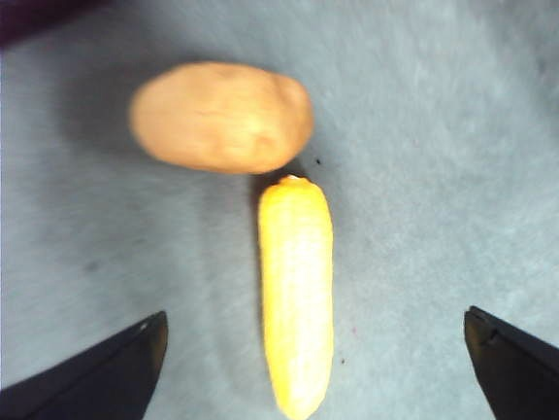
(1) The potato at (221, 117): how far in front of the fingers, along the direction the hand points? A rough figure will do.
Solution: About 4 inches.
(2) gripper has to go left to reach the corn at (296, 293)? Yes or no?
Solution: Yes.
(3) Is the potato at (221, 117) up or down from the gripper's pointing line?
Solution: It's up in the gripper's frame.
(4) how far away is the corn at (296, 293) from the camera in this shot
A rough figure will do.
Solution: Estimated at 9 inches.
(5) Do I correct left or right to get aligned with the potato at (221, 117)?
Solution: Should be left.
